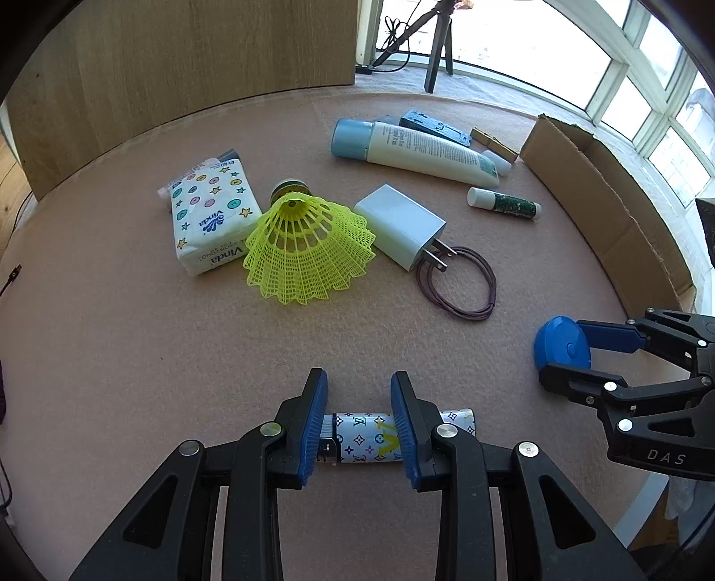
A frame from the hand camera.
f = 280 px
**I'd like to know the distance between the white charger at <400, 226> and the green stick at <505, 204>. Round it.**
About 11 centimeters

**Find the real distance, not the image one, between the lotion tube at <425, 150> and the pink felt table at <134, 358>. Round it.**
About 25 centimeters

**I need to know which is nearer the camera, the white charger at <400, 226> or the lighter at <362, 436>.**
The lighter

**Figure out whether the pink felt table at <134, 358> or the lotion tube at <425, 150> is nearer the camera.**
The pink felt table

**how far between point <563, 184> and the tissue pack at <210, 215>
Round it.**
About 31 centimeters

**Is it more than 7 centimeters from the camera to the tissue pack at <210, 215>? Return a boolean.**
True

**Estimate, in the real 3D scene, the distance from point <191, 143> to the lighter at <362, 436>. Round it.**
About 30 centimeters

